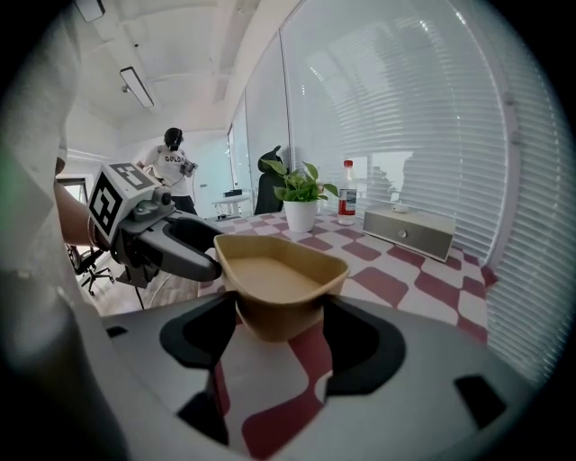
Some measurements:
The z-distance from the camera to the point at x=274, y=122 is 102 cm.
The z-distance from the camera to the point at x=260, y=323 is 8 cm.
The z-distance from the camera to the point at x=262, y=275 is 14 cm.
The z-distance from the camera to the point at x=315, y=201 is 38 cm.
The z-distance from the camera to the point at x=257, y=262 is 16 cm.
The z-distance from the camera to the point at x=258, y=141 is 139 cm.
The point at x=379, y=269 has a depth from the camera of 22 cm.
